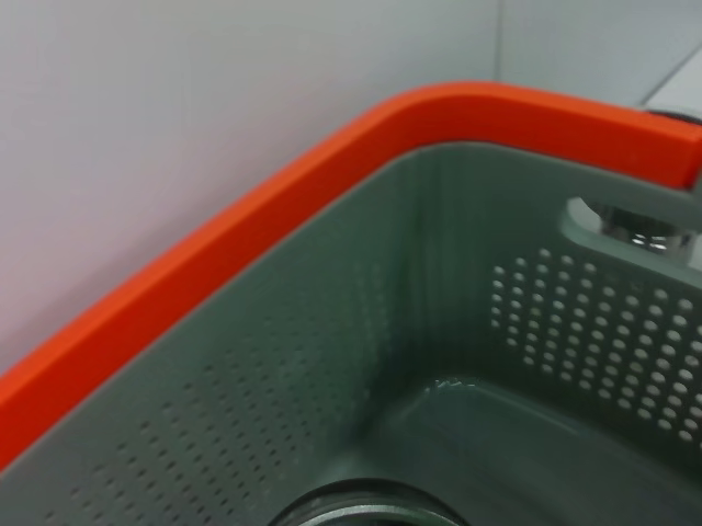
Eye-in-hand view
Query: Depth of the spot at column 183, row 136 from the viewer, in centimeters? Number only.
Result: 25
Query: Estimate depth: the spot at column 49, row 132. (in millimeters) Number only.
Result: 216
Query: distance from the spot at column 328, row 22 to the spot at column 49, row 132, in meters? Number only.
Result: 0.12
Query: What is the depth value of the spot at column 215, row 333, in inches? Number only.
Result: 10
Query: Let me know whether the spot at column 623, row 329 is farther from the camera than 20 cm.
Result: yes
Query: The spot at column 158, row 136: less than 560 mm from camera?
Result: yes
